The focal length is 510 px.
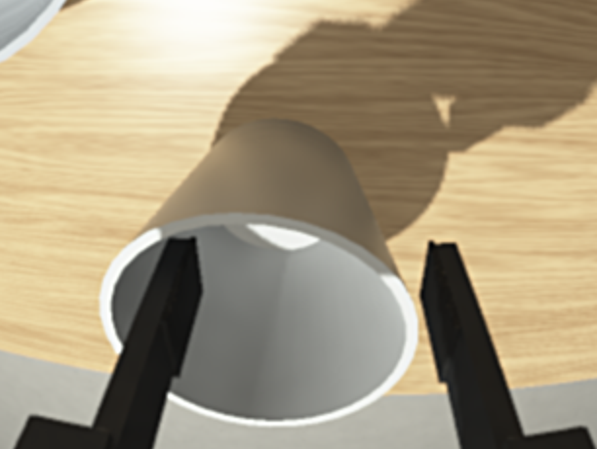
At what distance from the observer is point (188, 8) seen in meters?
0.16

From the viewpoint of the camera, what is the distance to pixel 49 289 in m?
0.24

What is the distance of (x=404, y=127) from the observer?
7.16 inches

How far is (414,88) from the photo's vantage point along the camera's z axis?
0.567 ft
